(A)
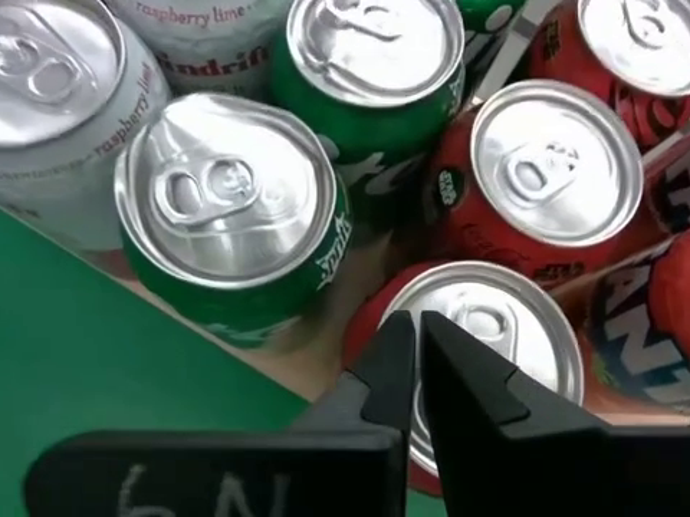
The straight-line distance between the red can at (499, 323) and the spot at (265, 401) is 183 mm.
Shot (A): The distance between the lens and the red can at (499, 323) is 111 mm.
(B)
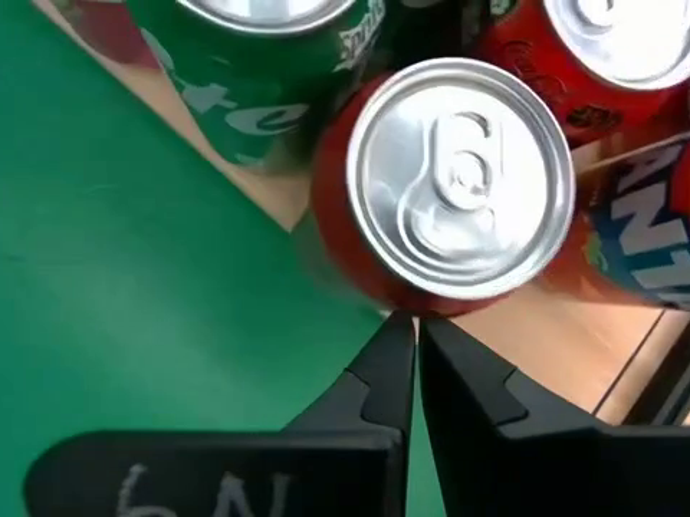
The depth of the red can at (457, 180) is 98 mm.
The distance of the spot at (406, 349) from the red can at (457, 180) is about 39 mm.
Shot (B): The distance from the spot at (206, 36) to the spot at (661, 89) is 110 mm.
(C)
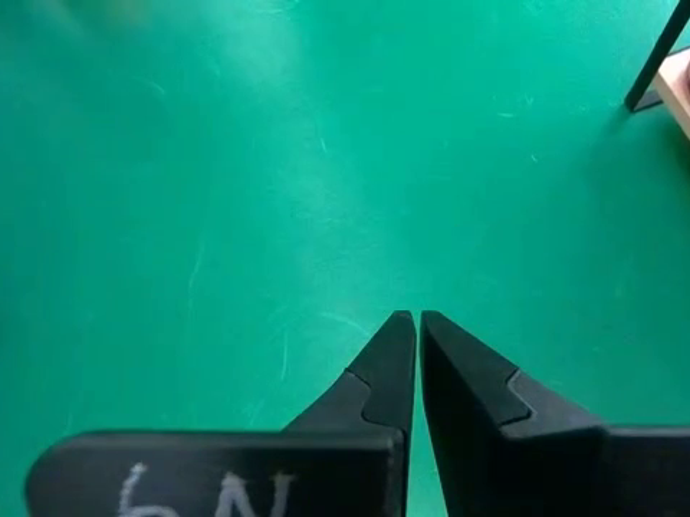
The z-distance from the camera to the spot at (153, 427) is 329 mm.
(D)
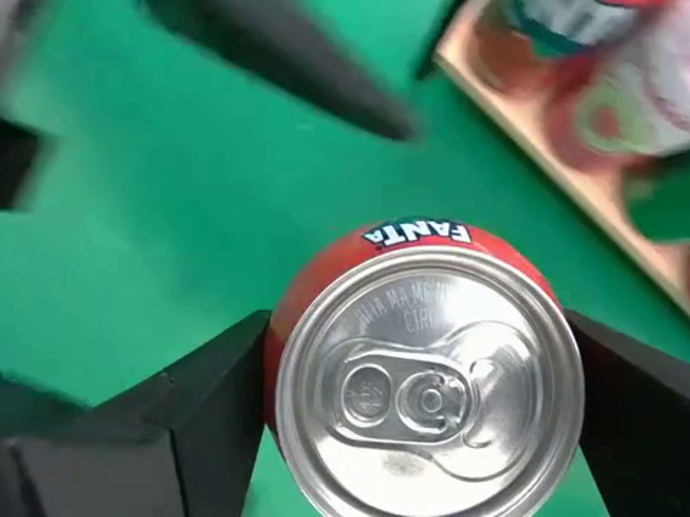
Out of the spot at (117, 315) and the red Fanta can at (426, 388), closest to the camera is the red Fanta can at (426, 388).
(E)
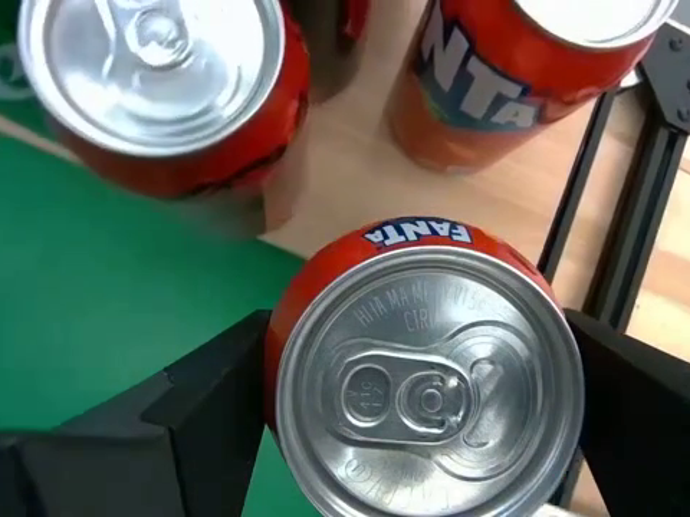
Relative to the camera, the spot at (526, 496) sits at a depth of 82 mm.
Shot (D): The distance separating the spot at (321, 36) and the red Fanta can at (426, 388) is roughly 70 mm.
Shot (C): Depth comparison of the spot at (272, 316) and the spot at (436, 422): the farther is the spot at (272, 316).
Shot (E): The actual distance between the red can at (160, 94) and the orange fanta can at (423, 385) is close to 80 mm.
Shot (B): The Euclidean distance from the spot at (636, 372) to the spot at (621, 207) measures 190 mm.
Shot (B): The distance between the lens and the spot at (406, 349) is 82 mm.
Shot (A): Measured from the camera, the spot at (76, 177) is 131 mm away.
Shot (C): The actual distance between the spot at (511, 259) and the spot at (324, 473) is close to 297 mm.
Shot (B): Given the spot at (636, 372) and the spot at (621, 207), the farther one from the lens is the spot at (636, 372).
